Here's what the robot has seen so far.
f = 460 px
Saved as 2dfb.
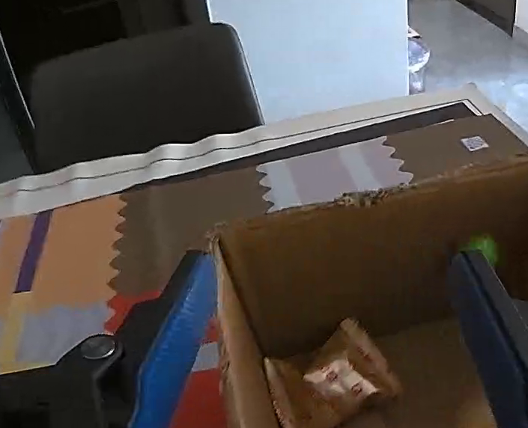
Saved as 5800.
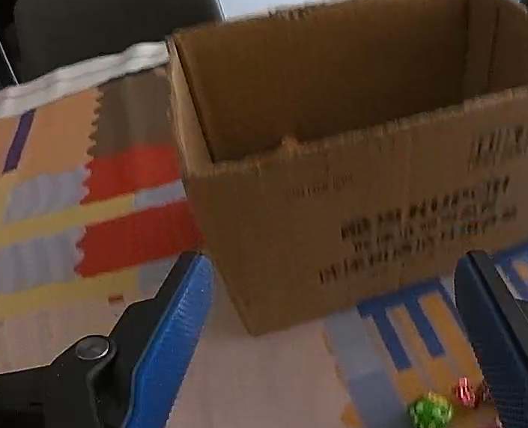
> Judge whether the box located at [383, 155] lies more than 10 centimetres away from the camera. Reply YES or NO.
YES
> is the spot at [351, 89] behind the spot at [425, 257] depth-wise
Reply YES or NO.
YES
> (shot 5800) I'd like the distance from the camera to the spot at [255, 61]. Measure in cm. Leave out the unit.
31
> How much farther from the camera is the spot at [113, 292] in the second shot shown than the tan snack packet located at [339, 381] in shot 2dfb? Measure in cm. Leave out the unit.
7
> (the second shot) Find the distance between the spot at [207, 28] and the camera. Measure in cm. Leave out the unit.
29
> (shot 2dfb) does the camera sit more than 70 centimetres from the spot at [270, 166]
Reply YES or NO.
NO
